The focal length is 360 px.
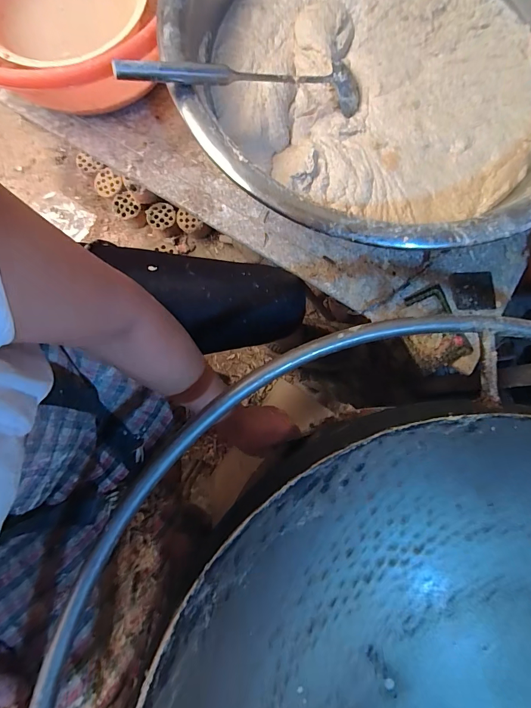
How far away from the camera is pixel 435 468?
12.93 inches

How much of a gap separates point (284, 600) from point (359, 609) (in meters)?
0.06

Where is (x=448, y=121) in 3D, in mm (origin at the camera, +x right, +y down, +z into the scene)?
(269, -344, 476)

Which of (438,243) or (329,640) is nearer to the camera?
(329,640)

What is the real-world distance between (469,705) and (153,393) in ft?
1.40

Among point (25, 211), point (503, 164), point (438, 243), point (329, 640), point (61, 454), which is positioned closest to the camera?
point (25, 211)

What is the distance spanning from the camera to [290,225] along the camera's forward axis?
1.811 feet

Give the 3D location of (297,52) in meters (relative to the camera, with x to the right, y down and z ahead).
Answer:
(0.049, -0.456, 0.488)

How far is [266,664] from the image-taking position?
0.32m

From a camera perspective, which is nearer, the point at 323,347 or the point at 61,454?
the point at 323,347

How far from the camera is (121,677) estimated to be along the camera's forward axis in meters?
0.45

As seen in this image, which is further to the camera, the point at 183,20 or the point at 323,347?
the point at 183,20

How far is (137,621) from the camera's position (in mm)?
463

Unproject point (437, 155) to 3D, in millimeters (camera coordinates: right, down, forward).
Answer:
(249, -290, 475)

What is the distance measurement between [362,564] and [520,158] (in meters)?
0.56

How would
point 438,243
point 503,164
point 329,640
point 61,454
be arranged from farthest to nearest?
point 503,164 > point 61,454 > point 438,243 > point 329,640

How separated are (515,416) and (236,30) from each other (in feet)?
2.10

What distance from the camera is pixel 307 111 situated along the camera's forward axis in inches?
19.59

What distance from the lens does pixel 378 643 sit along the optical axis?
0.32 metres

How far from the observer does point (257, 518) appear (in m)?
0.33

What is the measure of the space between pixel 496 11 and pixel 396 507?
72.4 cm

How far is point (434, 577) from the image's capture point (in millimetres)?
320

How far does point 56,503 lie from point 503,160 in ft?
2.39
